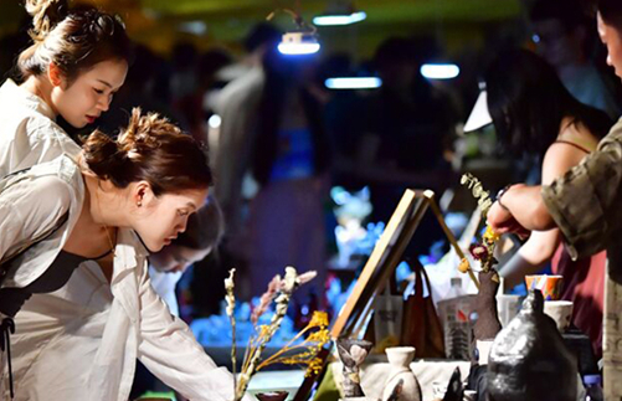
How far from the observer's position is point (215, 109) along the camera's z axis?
43.4 feet

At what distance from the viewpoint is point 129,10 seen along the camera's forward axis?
15.9 metres

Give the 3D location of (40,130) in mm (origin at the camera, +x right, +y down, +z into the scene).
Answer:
(-742, -191, 7162)

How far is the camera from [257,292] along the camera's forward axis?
41.3 feet

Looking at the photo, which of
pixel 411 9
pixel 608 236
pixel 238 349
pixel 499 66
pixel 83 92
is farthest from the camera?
pixel 411 9

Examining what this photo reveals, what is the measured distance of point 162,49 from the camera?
51.6ft

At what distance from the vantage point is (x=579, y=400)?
6.15m

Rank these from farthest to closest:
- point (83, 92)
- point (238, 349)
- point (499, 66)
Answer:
1. point (238, 349)
2. point (499, 66)
3. point (83, 92)

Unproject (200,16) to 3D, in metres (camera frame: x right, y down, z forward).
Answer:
(-0.70, -1.17, 16.63)

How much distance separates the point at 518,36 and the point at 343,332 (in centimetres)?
847

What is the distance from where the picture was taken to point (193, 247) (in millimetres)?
10599

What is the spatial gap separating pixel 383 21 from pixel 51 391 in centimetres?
954

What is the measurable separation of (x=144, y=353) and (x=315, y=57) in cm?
636

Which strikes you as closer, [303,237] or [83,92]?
[83,92]

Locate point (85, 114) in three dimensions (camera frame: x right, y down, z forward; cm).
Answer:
(-62, -24, 721)

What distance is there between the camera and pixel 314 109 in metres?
12.6

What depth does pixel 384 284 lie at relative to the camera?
770 centimetres

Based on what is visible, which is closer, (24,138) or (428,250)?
(24,138)

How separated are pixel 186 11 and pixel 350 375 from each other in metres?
10.1

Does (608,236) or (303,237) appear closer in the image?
(608,236)

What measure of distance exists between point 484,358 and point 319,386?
1392 mm

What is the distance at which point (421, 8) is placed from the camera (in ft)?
53.9

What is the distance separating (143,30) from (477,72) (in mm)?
2593
